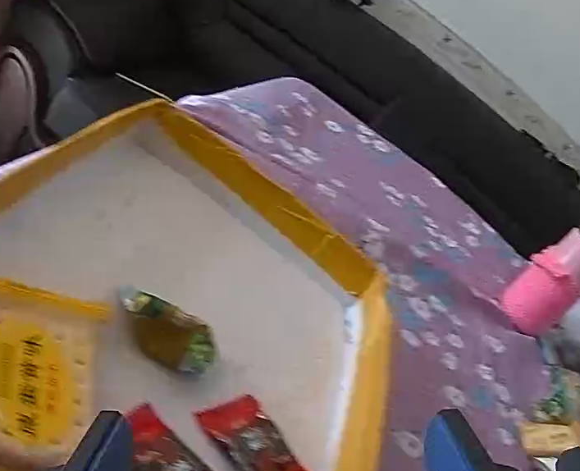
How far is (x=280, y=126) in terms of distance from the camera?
591mm

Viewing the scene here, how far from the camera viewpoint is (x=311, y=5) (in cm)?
150.2

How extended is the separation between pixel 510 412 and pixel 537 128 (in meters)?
1.532

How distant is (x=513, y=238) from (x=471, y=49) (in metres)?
0.682

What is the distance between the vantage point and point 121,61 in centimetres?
128.4

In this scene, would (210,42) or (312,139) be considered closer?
(312,139)

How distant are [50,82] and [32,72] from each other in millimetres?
61

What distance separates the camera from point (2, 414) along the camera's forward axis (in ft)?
0.512

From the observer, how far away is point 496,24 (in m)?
1.585

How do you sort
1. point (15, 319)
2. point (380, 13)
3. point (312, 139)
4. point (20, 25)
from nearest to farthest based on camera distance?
point (15, 319)
point (312, 139)
point (20, 25)
point (380, 13)

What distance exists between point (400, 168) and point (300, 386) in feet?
1.697

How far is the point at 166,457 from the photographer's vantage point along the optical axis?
19.5 centimetres

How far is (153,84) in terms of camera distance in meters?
1.319

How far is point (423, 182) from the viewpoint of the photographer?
2.519 ft

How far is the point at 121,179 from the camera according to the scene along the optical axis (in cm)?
32.5

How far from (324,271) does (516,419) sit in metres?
0.251

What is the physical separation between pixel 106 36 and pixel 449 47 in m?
1.147

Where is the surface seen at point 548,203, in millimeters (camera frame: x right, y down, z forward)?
(888, -125, 1583)

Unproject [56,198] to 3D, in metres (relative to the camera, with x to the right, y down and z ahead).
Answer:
(-0.133, -0.023, 0.267)

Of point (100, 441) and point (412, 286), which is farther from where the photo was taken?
point (412, 286)

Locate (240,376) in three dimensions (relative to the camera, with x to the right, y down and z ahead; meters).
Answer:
(-0.028, 0.079, 0.277)

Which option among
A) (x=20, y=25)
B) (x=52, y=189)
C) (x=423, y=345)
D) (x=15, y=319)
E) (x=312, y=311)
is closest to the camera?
(x=15, y=319)
